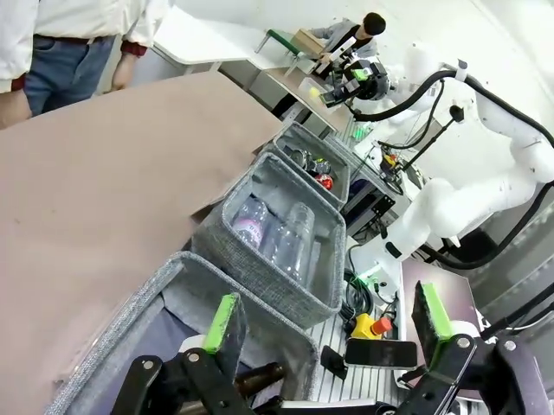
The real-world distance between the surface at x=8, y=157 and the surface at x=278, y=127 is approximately 79.8 cm.
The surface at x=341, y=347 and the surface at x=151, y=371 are 72.2 cm apart.
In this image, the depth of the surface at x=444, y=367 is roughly 7.5 cm.
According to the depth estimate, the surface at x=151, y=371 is 8.7 cm from the camera.
